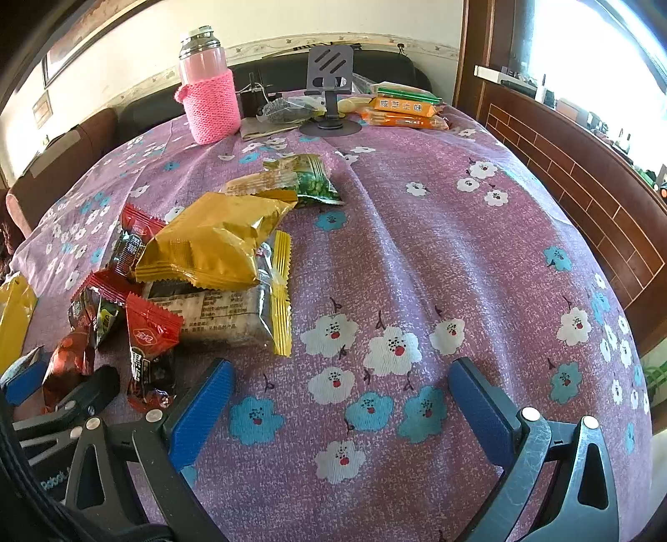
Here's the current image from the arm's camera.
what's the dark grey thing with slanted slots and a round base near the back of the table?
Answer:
a phone stand
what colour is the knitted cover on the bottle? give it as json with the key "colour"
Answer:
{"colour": "pink"}
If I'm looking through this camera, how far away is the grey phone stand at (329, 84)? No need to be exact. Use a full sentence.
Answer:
In this image, the depth of the grey phone stand at (329, 84) is roughly 245 mm.
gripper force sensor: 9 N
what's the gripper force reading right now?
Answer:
9 N
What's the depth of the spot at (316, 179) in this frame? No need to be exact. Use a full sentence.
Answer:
The distance from the camera to the spot at (316, 179) is 168 mm.
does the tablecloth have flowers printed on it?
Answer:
yes, it has flowers printed all over it.
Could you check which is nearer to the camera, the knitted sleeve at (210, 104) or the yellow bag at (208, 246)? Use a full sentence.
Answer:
Between the knitted sleeve at (210, 104) and the yellow bag at (208, 246), the lens is nearest to the yellow bag.
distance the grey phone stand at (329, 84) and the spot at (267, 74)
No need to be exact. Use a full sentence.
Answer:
The 3D distance between the grey phone stand at (329, 84) and the spot at (267, 74) comes to 1142 mm.
